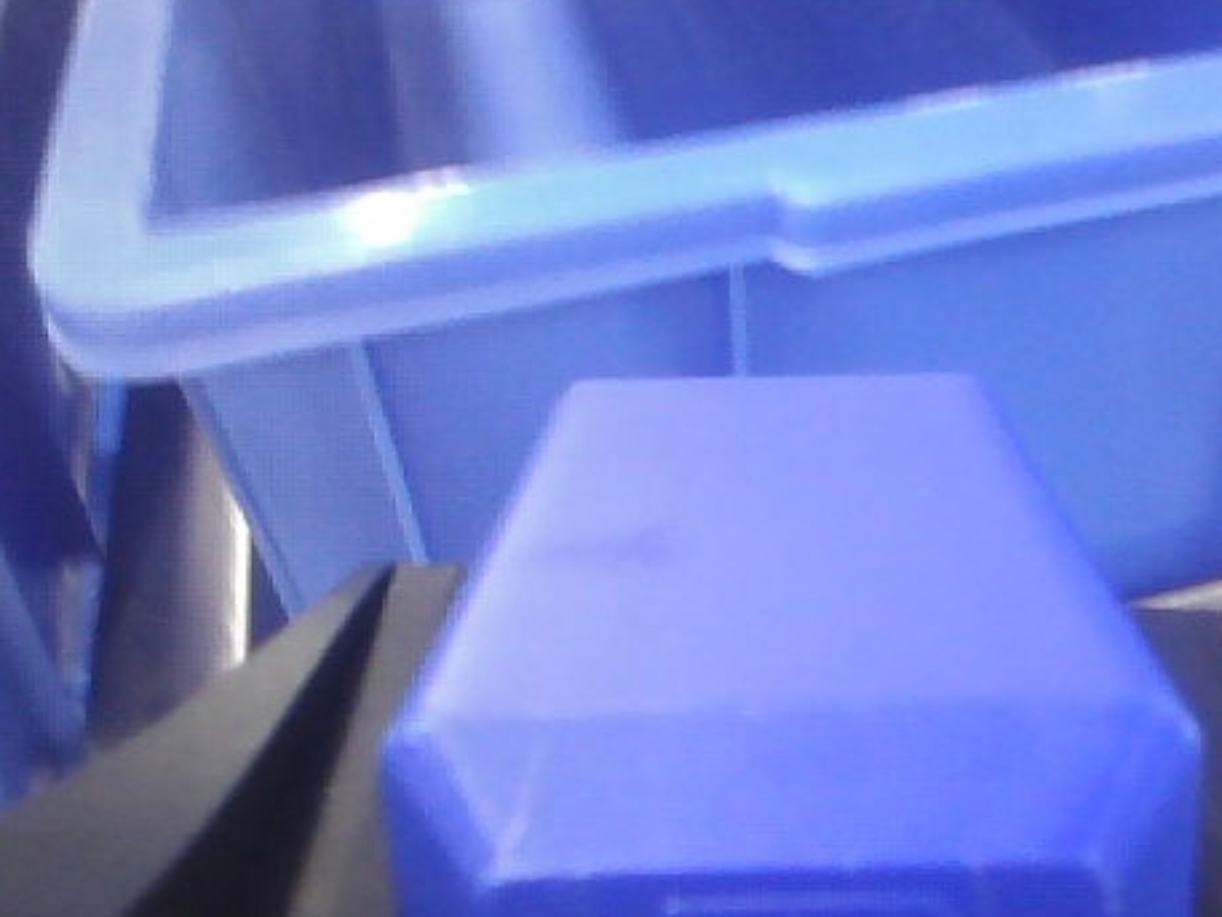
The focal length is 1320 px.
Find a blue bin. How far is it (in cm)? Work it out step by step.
Pixel: (792, 755)
Edges: (391, 736), (1196, 736)
Apparent size = 1196 - 391 = 805 px
Real size: about 4.3 cm
Depth = focal length * real size / apparent size = 1320 * 4.3 / 805 = 7.1 cm
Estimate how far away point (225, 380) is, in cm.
22.7
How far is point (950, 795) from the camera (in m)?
0.069
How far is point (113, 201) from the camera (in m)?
0.230
